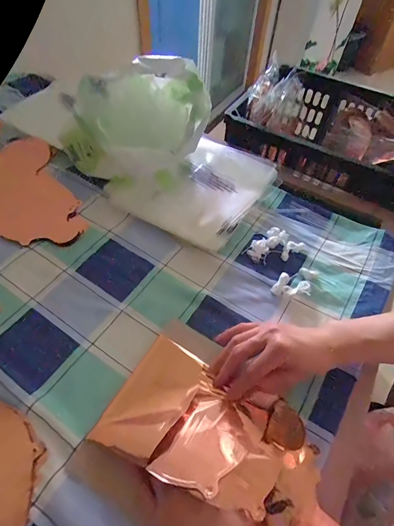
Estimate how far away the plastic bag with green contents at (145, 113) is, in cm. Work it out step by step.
Edges: (69, 105), (211, 105)
Physical size ≈ 23.8 cm
Apparent size = 211 − 69 = 142 px
Focal length ≈ 320 px
Depth = focal length × physical size ÷ apparent size = 320 × 23.8 ÷ 142 = 53.6 cm
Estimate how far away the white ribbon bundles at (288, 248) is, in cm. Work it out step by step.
Edges: (264, 235), (310, 295)
Physical size ≈ 11.0 cm
Apparent size = √((310 − 264)² + (295 − 235)²) = 76 px
Depth = focal length × physical size ÷ apparent size = 320 × 11.0 ÷ 76 = 46.3 cm
